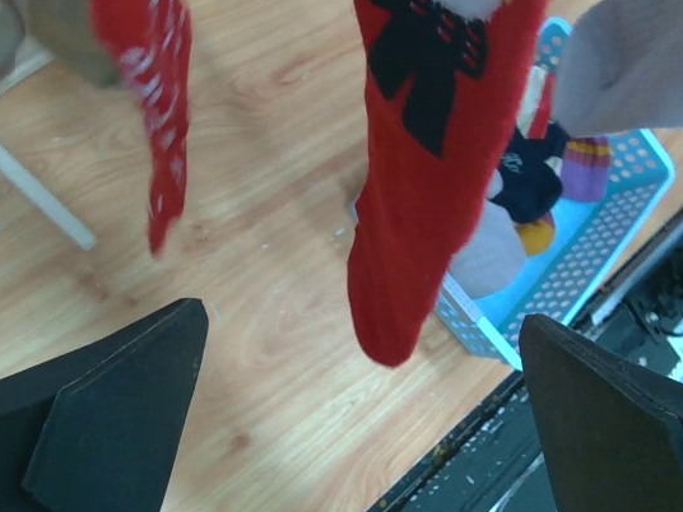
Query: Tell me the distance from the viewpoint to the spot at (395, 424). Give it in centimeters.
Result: Around 49.6 centimeters.
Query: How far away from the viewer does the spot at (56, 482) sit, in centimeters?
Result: Around 8.1 centimeters.
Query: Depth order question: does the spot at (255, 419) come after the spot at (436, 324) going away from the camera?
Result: No.
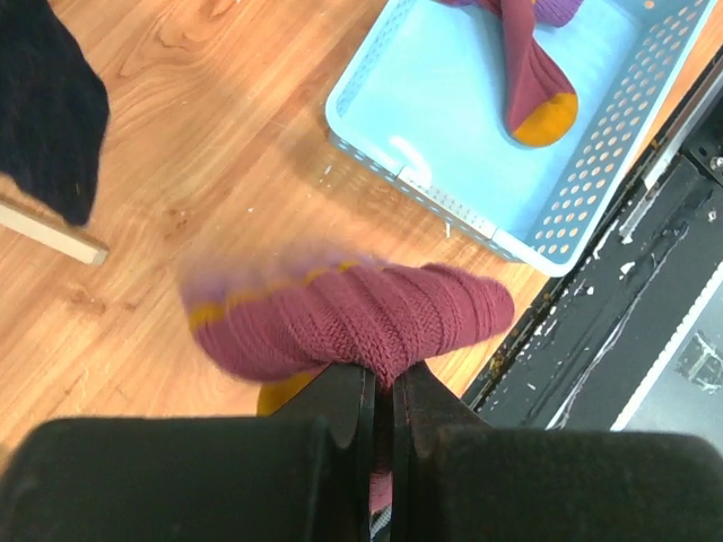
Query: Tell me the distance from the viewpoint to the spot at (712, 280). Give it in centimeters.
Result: Around 46.2 centimeters.
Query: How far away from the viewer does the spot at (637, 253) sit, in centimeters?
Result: Around 45.1 centimeters.
